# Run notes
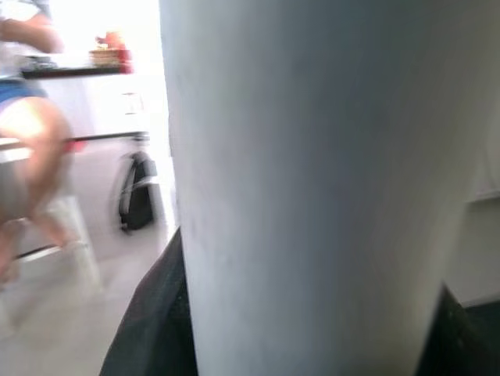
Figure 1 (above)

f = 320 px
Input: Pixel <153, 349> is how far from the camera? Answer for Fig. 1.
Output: 55 millimeters
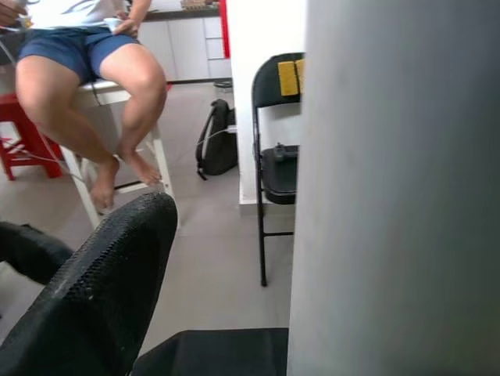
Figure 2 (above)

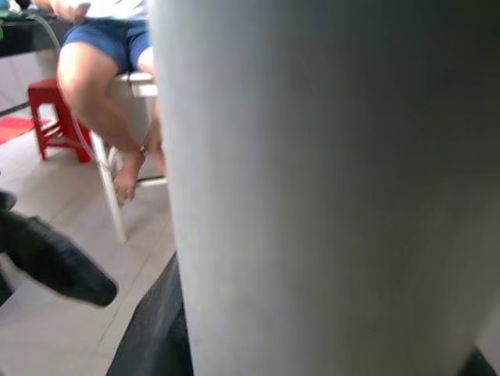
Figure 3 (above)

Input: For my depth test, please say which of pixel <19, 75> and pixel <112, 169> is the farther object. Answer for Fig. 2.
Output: pixel <112, 169>
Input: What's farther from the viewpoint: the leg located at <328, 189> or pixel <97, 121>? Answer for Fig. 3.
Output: pixel <97, 121>
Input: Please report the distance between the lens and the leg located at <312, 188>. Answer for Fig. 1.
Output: 49 millimeters
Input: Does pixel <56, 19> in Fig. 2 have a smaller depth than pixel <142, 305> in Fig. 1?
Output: no
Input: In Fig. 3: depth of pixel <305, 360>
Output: 60 millimeters
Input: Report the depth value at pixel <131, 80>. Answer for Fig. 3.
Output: 889 millimeters
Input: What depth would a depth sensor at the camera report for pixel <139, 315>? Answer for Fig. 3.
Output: 66 millimeters
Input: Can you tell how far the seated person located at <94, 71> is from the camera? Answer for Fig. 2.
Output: 913 millimeters
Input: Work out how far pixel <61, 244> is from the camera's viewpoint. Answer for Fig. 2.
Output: 183 millimeters
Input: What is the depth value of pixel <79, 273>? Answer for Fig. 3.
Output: 163 millimeters
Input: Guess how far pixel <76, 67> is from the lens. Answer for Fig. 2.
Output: 872 millimeters
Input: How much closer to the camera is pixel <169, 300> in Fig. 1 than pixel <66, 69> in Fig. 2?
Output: 788 millimeters
